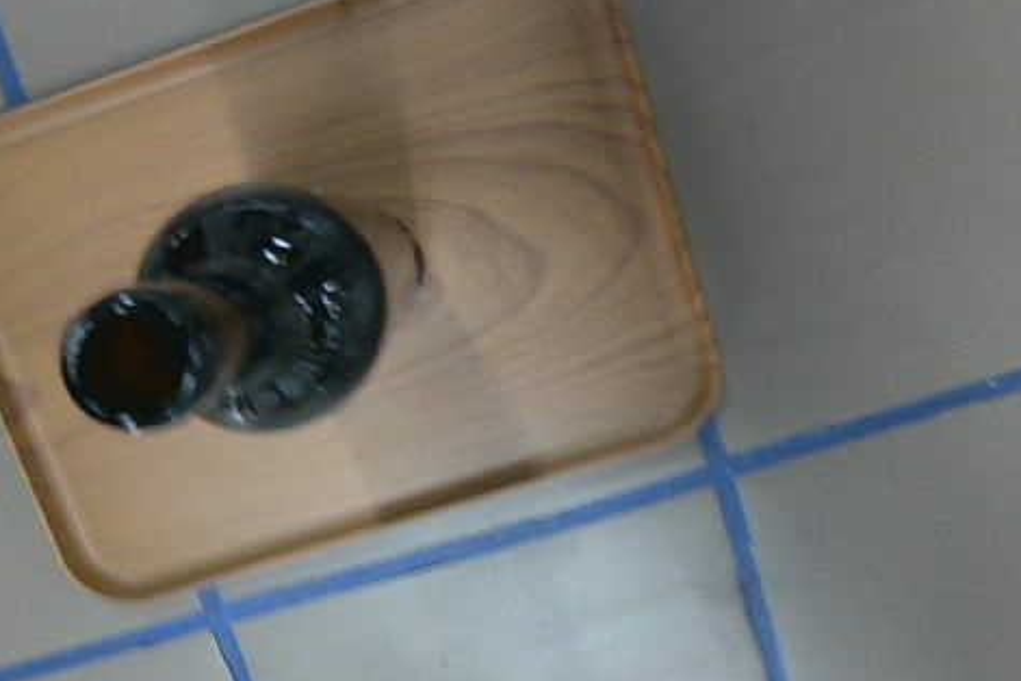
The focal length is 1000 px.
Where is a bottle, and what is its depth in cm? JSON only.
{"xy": [254, 315], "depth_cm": 23.7}
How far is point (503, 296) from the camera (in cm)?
43.7
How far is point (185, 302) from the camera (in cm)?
20.3
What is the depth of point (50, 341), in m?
0.447
